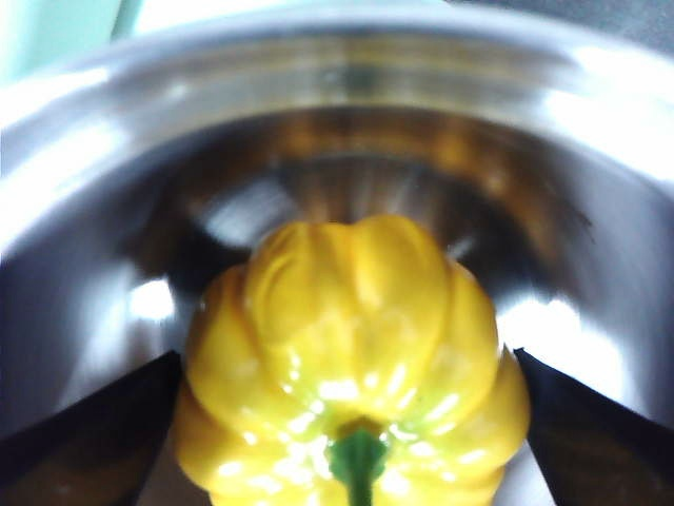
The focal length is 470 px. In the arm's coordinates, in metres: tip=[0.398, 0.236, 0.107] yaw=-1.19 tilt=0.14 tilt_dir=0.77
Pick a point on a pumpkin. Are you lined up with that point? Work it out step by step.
Pumpkin: pixel (354, 358)
Going straight down, the gripper lands at: (349, 365)
Gap right in the image: about 0.001 m
Gap up in the image: about 0.020 m
Image right, in the arm's axes = (cos(yaw), sin(yaw)) = (cos(-1.19), sin(-1.19)) = (0.372, -0.928)
Image up, in the arm's axes = (-sin(yaw), cos(yaw)) = (0.928, 0.372)
Move = gap right * image right + gap up * image up = 0.001 * (0.372, -0.928) + 0.020 * (0.928, 0.372) = (0.019, 0.007) m
Target = tip + move = (0.398, 0.236) + (0.019, 0.007) = (0.417, 0.243) m
Distance to move = sqrt(0.019^2 + 0.007^2) = 0.02025 m
Lined up (within 0.02 m)? 0.02025 >= 0.02, so no
